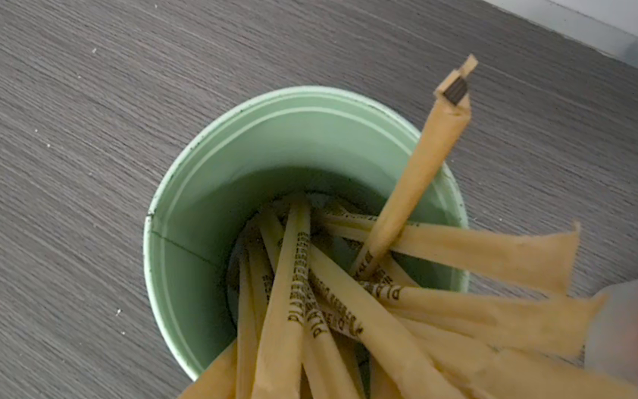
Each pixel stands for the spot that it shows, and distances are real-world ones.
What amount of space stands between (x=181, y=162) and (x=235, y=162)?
0.094 feet

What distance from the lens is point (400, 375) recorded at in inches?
4.78

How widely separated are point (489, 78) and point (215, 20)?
0.640 feet

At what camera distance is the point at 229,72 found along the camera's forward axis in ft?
1.15

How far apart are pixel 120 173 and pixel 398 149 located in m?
0.22

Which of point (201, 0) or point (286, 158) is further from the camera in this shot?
point (201, 0)

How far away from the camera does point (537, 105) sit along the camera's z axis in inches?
13.67

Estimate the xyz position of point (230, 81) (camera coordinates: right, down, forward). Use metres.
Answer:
(-0.064, -0.078, 0.349)

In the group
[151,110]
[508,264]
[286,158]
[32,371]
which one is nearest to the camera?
[508,264]

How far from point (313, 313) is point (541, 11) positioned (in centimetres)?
31.4

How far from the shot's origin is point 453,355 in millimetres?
123

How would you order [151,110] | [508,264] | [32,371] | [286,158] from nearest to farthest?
[508,264], [286,158], [32,371], [151,110]

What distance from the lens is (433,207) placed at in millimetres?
174

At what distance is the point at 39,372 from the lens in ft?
1.00

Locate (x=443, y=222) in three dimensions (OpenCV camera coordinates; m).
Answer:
(0.039, 0.006, 0.171)

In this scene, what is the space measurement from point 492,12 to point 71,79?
0.992ft

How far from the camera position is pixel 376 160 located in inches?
8.06

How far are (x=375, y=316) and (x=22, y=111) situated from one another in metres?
0.32

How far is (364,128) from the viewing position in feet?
0.63

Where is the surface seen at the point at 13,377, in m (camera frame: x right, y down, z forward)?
(-0.190, 0.102, 0.306)

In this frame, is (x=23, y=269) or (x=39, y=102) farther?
(x=39, y=102)

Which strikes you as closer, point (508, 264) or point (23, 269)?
point (508, 264)

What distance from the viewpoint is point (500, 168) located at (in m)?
0.34
